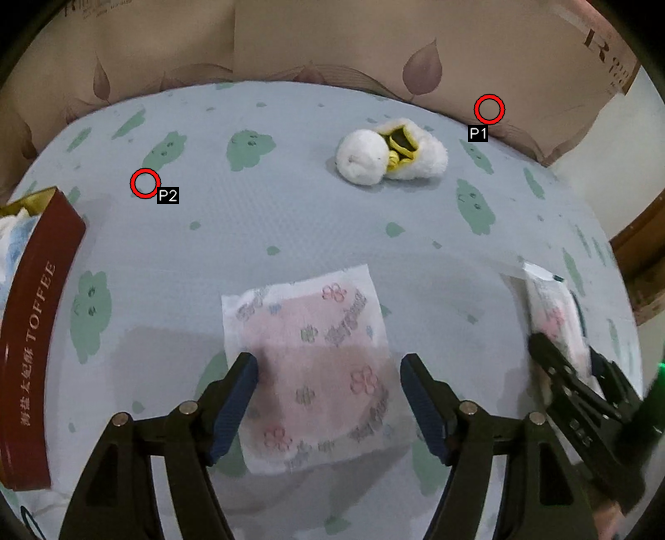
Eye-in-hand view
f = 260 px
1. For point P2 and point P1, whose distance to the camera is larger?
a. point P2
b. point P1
b
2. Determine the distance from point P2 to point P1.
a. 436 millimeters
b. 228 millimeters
a
